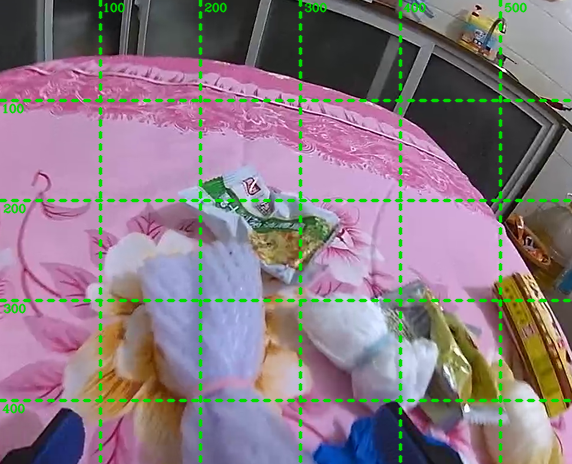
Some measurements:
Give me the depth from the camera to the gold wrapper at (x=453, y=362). 18.0 cm.
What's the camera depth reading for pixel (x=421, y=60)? 104.1 cm.
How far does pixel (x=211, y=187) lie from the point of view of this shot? 21.9 cm.
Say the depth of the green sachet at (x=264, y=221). 21.4 cm.
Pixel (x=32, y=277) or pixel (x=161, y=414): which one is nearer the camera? Pixel (x=161, y=414).
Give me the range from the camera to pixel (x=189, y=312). 15.0 cm.
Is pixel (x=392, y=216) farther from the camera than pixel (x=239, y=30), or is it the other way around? Pixel (x=239, y=30).
